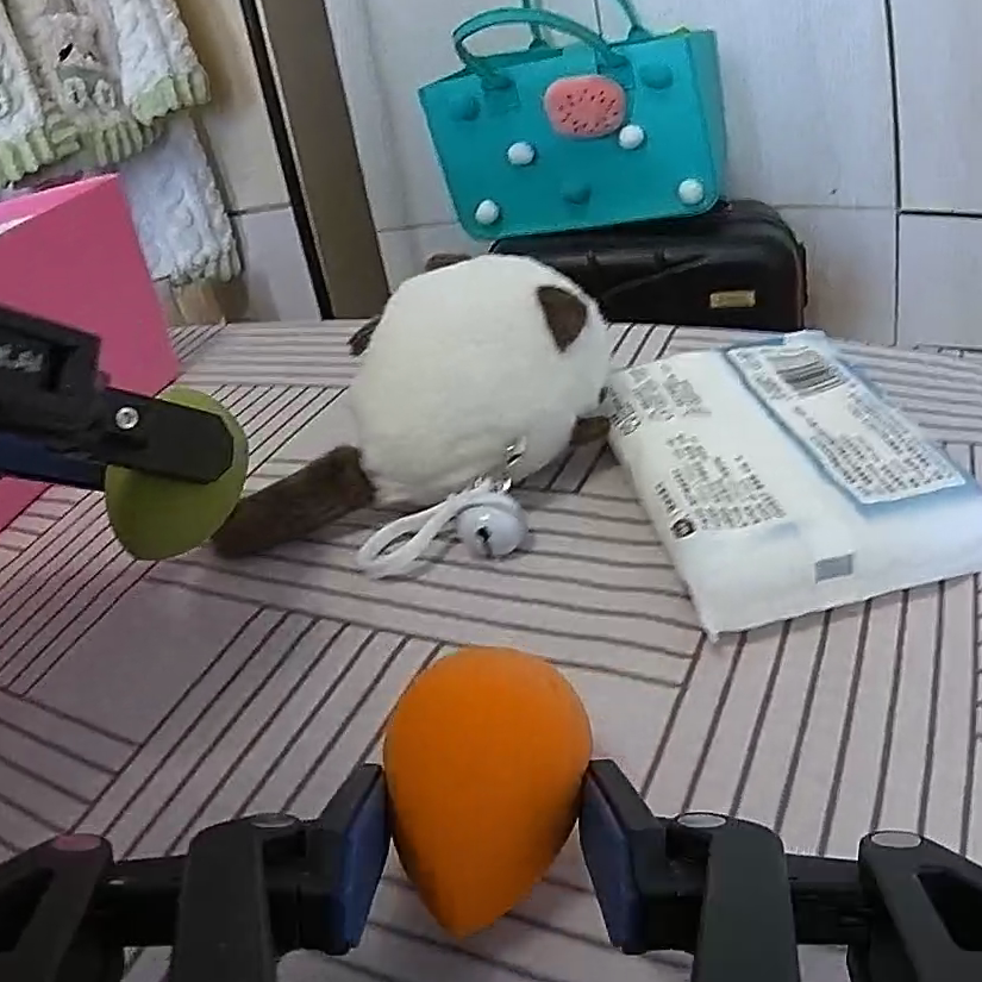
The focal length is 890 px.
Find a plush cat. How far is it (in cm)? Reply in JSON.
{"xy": [483, 360], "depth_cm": 25.1}
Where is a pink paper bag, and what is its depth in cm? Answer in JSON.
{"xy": [61, 252], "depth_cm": 34.0}
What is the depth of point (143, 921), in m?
0.088
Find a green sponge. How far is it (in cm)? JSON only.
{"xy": [160, 520], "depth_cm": 22.0}
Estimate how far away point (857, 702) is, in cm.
19.5
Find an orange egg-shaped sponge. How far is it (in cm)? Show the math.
Position in the image: (491, 740)
Endpoints: (473, 649), (510, 908)
Size in pixels = √((510 - 473)² + (908 - 649)²) = 262 px
Physical size ≈ 4.3 cm
Distance from the camera = focal length × physical size / size in pixels = 890 × 4.3 / 262 = 14.6 cm
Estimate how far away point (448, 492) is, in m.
0.271
